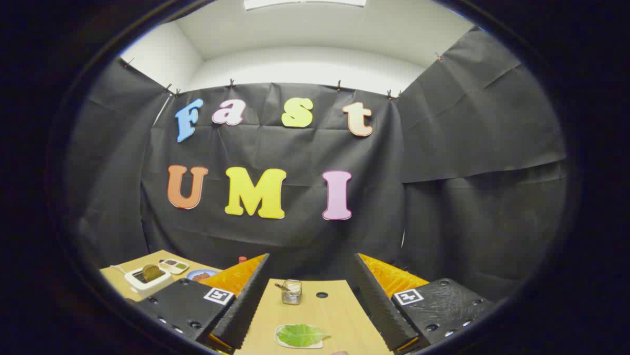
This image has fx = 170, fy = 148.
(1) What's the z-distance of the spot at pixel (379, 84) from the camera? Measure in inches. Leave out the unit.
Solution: 41.6
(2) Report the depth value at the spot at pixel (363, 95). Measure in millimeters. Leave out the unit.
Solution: 1029
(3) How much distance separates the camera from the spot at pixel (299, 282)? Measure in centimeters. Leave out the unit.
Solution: 57.1
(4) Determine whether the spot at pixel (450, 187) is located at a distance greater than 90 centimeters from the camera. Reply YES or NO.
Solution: NO
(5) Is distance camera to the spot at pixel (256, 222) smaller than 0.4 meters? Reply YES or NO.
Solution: NO
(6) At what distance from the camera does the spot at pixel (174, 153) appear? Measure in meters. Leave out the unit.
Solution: 0.864
